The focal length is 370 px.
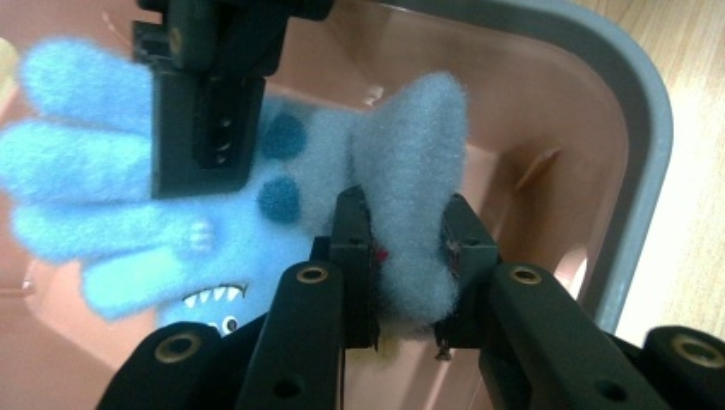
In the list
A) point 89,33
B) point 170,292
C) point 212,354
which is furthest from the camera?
point 89,33

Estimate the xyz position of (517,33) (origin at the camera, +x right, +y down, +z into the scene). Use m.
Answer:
(0.045, -0.050, 0.108)

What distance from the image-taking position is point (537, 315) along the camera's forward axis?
0.060 metres

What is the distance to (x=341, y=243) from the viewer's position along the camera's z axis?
2.98 inches

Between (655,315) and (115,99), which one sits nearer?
(115,99)

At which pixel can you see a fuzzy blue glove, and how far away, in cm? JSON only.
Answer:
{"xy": [282, 197], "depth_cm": 9.9}

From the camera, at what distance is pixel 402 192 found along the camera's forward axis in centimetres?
8.6

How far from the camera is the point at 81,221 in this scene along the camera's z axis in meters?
0.103

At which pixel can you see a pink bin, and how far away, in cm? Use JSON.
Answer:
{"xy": [530, 103], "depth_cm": 13.2}

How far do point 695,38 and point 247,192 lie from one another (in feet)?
0.704

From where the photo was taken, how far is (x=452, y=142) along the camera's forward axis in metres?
0.091

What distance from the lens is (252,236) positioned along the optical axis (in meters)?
0.098

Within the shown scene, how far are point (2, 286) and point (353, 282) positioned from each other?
23.0 cm

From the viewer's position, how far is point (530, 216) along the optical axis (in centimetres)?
16.4

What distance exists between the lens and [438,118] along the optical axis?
87mm

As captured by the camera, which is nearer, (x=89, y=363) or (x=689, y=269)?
(x=689, y=269)

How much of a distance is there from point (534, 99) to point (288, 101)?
8.5cm

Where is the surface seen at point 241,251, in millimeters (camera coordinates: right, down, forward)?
(-32, 12, 98)

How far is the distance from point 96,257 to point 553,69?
5.83 inches
